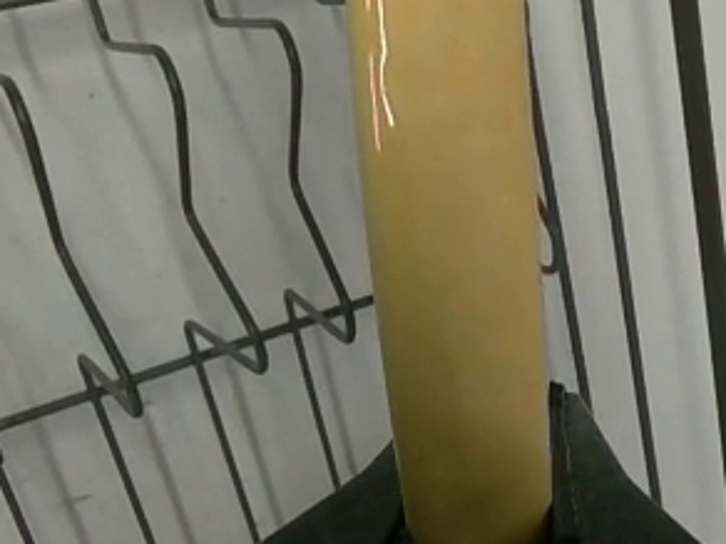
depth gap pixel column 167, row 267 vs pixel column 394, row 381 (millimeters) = 230
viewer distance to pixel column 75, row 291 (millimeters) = 314
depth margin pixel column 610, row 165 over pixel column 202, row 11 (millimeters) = 54
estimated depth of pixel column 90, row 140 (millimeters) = 305
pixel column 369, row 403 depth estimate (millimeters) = 351
